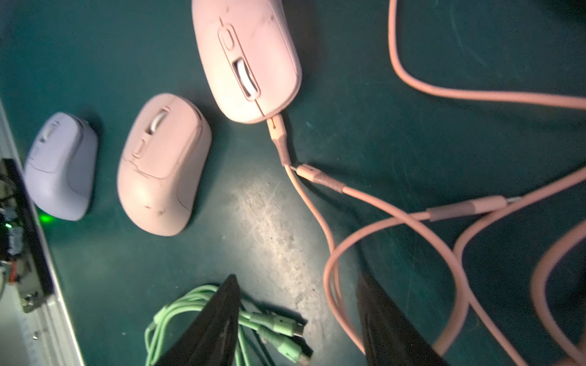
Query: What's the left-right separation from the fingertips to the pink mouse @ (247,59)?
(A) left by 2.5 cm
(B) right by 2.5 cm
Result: (A)
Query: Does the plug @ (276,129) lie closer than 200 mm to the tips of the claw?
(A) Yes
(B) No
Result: (A)
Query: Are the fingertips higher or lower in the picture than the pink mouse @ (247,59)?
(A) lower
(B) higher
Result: (A)
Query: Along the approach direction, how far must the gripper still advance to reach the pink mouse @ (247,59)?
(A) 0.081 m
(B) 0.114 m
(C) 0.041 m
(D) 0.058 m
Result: (D)
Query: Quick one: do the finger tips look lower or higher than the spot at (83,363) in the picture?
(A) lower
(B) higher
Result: (B)
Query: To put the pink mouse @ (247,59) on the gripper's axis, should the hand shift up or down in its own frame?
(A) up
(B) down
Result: (A)
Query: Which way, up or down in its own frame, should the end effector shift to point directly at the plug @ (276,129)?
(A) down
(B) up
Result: (B)
